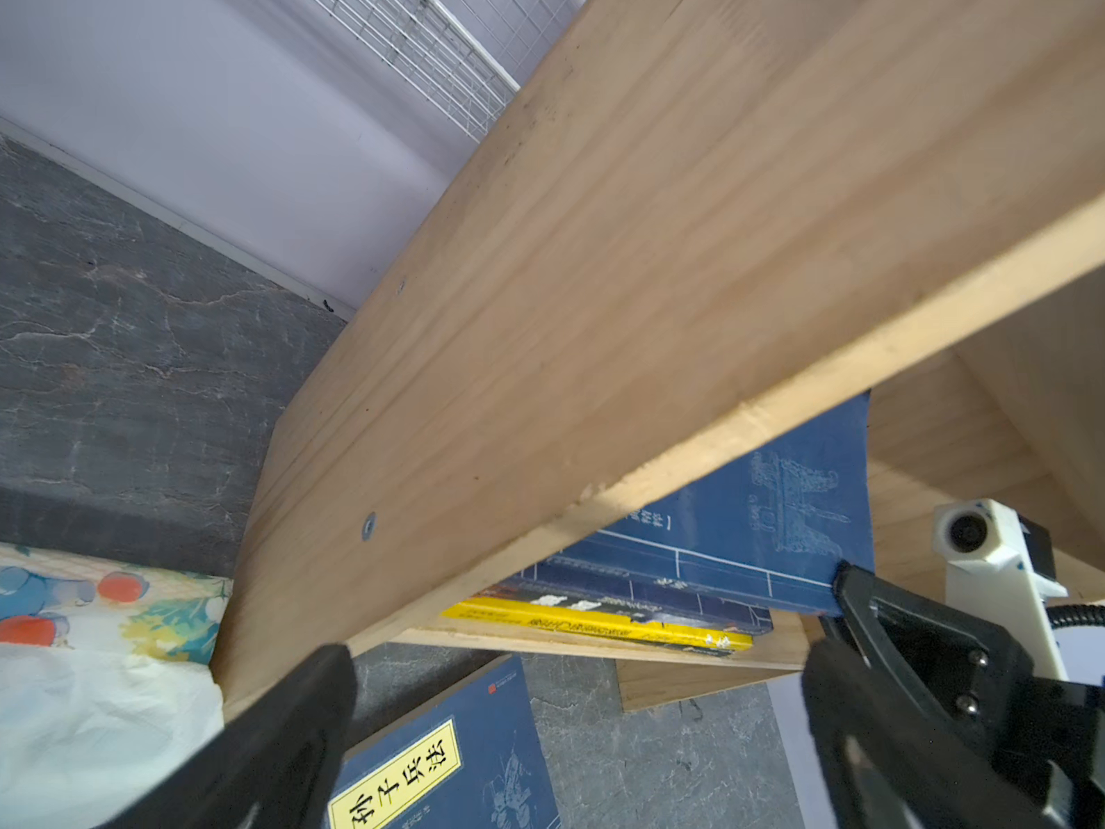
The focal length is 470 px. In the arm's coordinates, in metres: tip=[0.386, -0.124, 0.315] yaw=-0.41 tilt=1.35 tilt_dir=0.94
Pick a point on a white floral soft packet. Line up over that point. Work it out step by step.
White floral soft packet: at (41, 635)
Spot straight below the gripper: below the picture
Gap right in the picture ≈ -0.088 m
Gap up in the picture ≈ 0.051 m
Picture right, in the arm's axes = (cos(yaw), sin(yaw)) = (cos(-0.41), sin(-0.41)) = (0.917, -0.399)
Picture up, in the arm's axes = (-sin(yaw), cos(yaw)) = (0.399, 0.917)
Move = gap right × picture right + gap up × picture up = -0.088 × (0.917, -0.399) + 0.051 × (0.399, 0.917) = (-0.060, 0.082) m
Goal = tip + move = (0.386, -0.124) + (-0.060, 0.082) = (0.326, -0.042) m
Length of the move = √((-0.060)² + 0.082²) = 0.102 m
Lined up before moving (within 0.02 m)? 0.102 ≥ 0.02, so no
